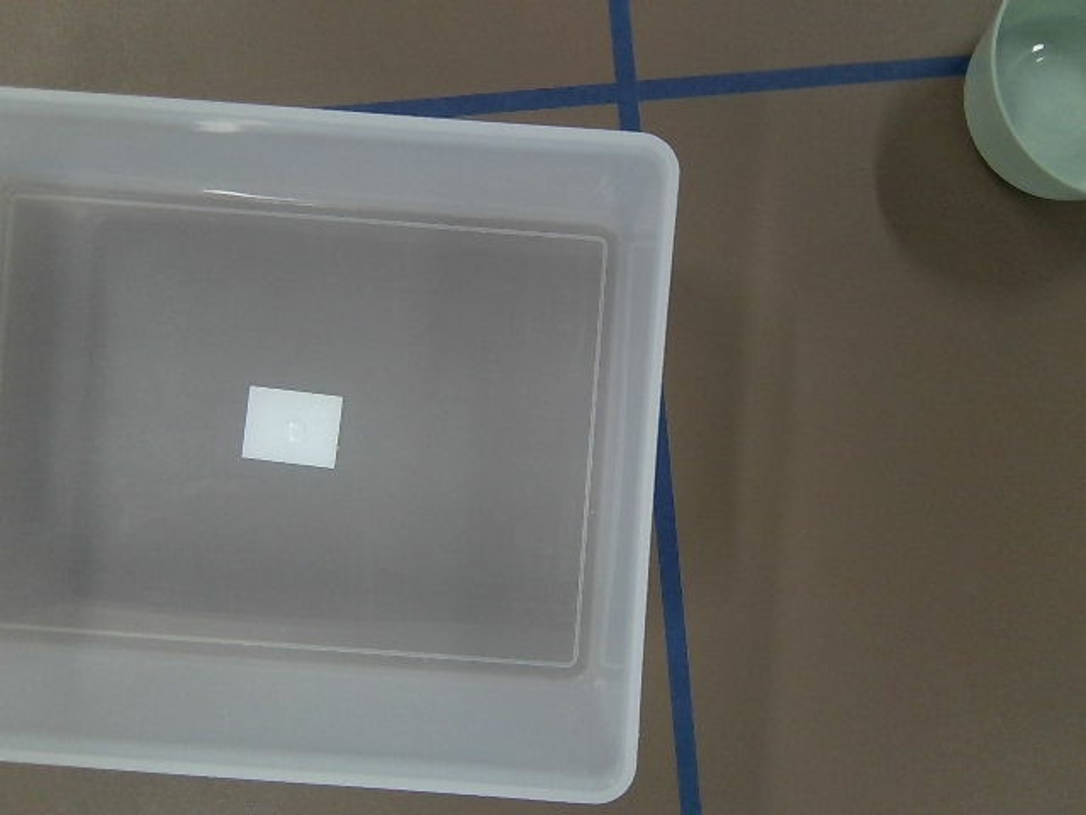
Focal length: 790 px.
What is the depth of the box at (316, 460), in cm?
28.4
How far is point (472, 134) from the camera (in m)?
0.283
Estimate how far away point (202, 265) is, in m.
0.375
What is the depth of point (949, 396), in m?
0.381
